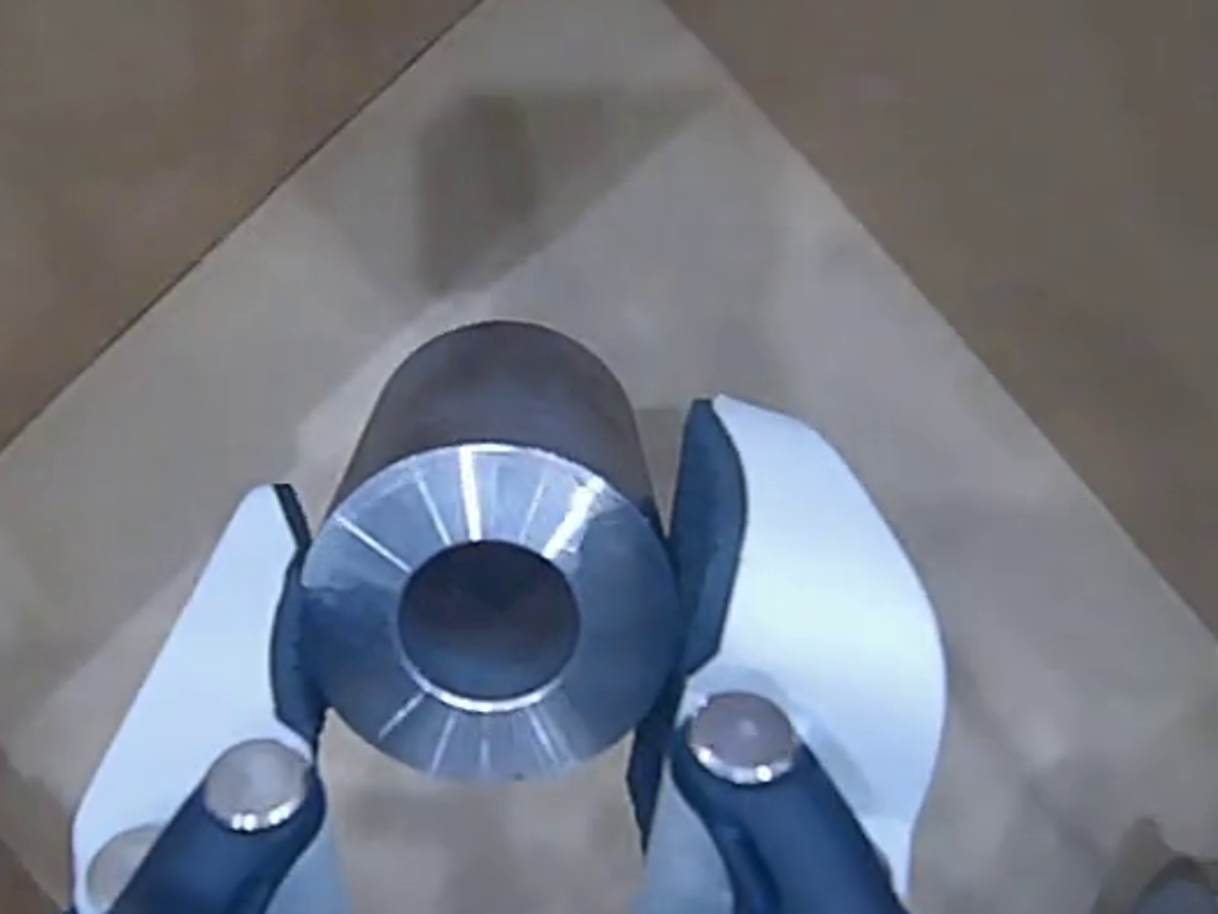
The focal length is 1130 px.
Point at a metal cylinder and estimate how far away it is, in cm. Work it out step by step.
Location: (486, 561)
Endpoints: (304, 597), (654, 515)
Size in pixels = √((654 − 304)² + (597 − 515)²) = 359 px
Actual size ≈ 3.2 cm
Distance = focal length × actual size ÷ size in pixels = 1130 × 3.2 ÷ 359 = 10.1 cm
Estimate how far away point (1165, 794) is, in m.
0.209
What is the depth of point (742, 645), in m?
0.098
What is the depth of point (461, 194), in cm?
22.6
